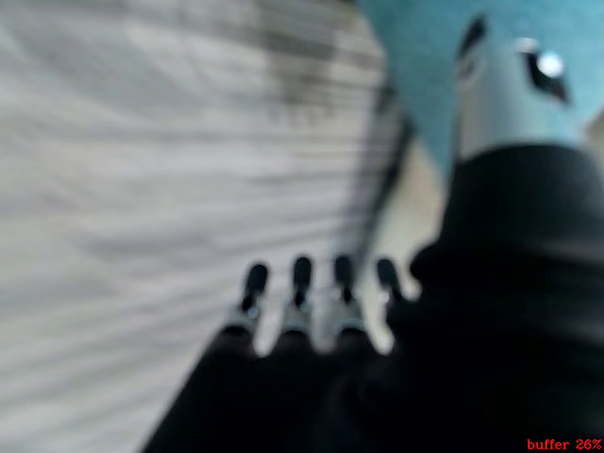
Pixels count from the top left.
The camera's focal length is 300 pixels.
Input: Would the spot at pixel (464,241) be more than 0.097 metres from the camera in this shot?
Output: no
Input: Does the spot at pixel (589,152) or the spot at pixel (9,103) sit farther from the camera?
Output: I'd go with the spot at pixel (9,103).
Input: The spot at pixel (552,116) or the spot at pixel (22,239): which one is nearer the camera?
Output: The spot at pixel (552,116) is the nearer one.
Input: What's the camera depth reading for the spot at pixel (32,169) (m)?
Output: 0.265 metres or so.
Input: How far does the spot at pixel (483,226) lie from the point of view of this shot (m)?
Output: Maybe 0.064 metres.
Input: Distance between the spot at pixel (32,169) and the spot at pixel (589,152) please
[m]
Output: 0.373 metres
